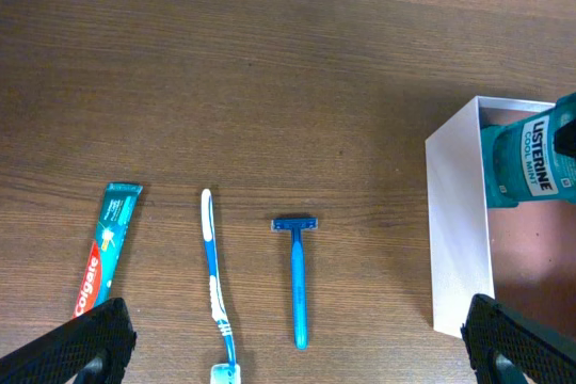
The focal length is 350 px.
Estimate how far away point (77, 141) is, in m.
0.332
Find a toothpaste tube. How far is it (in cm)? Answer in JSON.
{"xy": [122, 195], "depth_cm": 31.2}
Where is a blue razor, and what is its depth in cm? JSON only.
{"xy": [283, 224], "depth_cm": 32.1}
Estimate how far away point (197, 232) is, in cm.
32.0
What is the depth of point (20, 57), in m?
0.349
